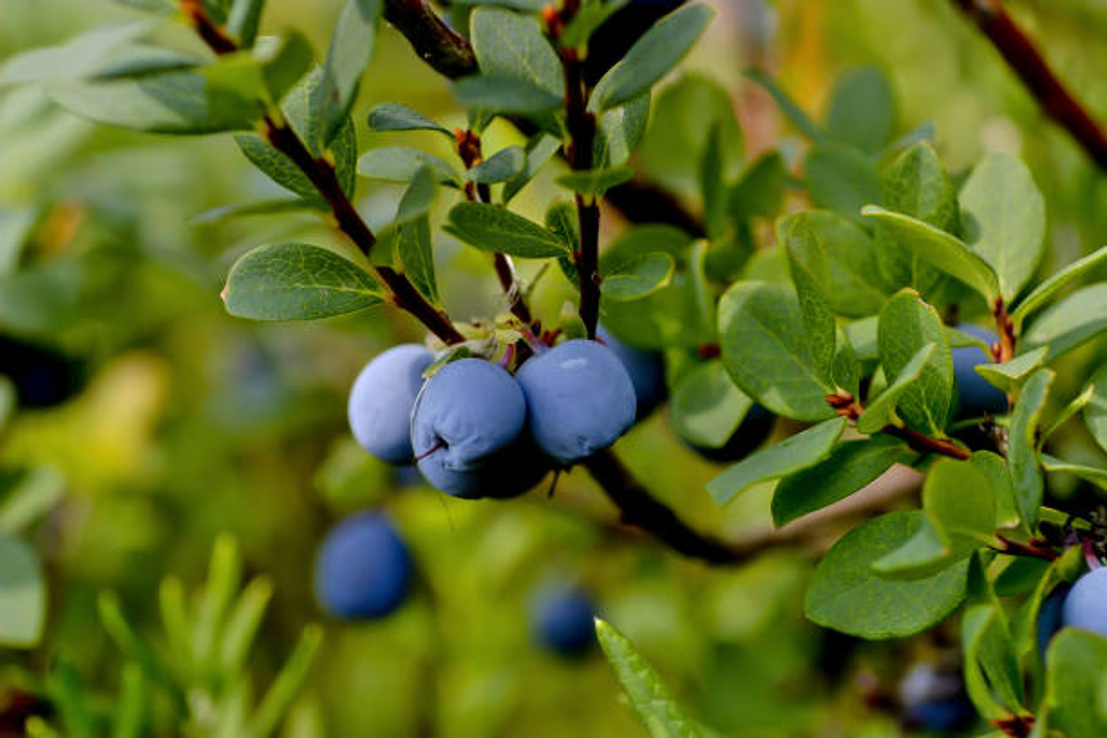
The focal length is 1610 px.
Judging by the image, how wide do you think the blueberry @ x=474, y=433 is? ~0.9 cm
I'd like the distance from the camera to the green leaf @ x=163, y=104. ~11.6 cm
